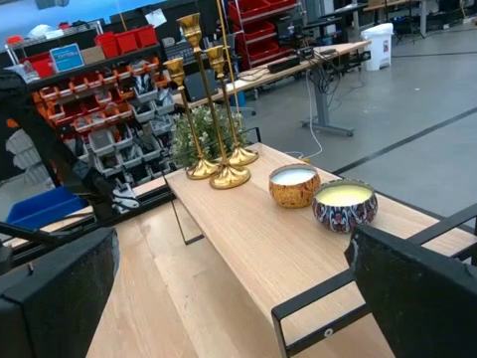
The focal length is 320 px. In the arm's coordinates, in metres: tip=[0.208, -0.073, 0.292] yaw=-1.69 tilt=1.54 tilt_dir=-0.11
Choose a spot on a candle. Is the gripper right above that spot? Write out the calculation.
Candle: at (341, 195)
Going straight down, the gripper lands: below the picture
Gap right in the picture ≈ 0.105 m
Gap up in the picture ≈ 0.206 m
Picture right, in the arm's axes = (cos(yaw), sin(yaw)) = (cos(-1.69), sin(-1.69)) = (-0.119, -0.993)
Picture up, in the arm's axes = (-sin(yaw), cos(yaw)) = (0.993, -0.119)
Move = gap right × picture right + gap up × picture up = 0.105 × (-0.119, -0.993) + 0.206 × (0.993, -0.119) = (0.192, -0.129) m
Target = tip + move = (0.208, -0.073) + (0.192, -0.129) = (0.400, -0.202) m
Length of the move = √(0.192² + (-0.129)²) = 0.231 m
Lined up (within 0.02 m)? 0.231 ≥ 0.02, so no
